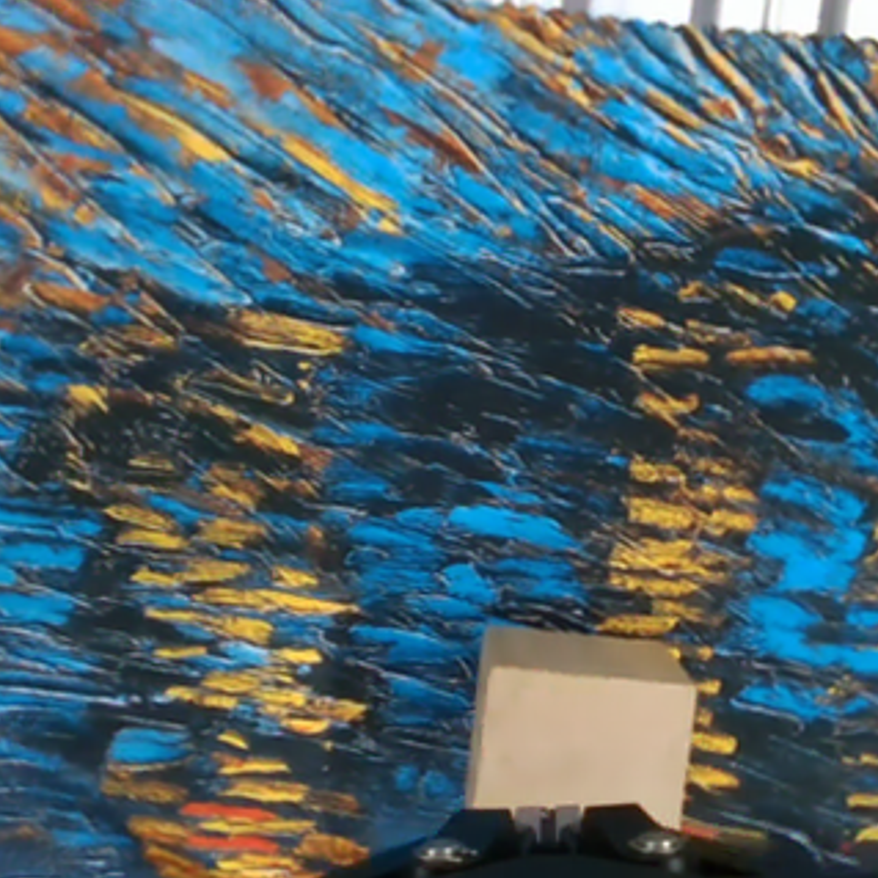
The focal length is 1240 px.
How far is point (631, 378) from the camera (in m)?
0.390
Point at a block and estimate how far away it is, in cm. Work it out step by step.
Position in the image: (582, 697)
Edges: (477, 715), (690, 737)
Size in the image = sqrt((690 - 477)^2 + (737 - 715)^2) = 214 px
Physical size ≈ 5.9 cm
Distance = focal length * physical size / size in the image = 1240 * 5.9 / 214 = 34.2 cm
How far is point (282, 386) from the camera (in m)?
0.382
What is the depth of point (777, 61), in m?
0.382
